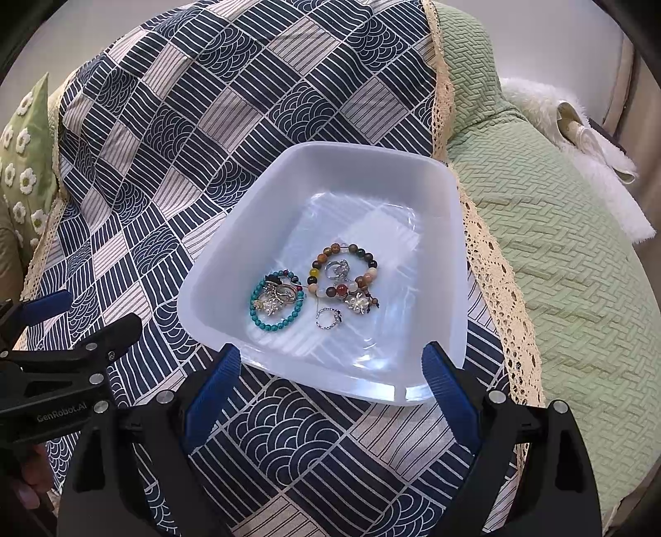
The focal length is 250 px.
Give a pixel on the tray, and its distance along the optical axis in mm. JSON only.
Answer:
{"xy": [351, 165], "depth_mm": 313}

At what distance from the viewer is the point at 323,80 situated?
0.261 metres

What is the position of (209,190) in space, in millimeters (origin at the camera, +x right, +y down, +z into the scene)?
(-184, -130, 348)

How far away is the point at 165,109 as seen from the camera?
25.6 centimetres

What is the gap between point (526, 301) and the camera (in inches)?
7.23

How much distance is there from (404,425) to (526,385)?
4.21 inches

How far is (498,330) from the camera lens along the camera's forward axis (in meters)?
0.183

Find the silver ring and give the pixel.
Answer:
[329, 320]

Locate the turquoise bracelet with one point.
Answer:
(265, 322)

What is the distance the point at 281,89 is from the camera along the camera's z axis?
0.271 metres

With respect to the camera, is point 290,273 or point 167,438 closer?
point 167,438

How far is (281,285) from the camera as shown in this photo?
25.1 cm

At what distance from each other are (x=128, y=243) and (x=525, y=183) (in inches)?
22.02

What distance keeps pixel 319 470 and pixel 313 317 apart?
138mm

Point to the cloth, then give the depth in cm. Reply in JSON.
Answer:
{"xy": [165, 145], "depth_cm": 29.5}

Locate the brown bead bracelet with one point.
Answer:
[318, 258]

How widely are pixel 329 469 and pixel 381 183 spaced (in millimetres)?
322

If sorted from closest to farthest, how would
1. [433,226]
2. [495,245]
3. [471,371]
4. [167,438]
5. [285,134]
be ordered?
[167,438]
[471,371]
[495,245]
[433,226]
[285,134]

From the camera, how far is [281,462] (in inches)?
6.25

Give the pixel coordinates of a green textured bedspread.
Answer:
[558,248]

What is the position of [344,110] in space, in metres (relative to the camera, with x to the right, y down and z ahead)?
(0.022, -0.222, 0.293)

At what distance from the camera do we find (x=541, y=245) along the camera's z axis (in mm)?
195

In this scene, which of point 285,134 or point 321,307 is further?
point 285,134
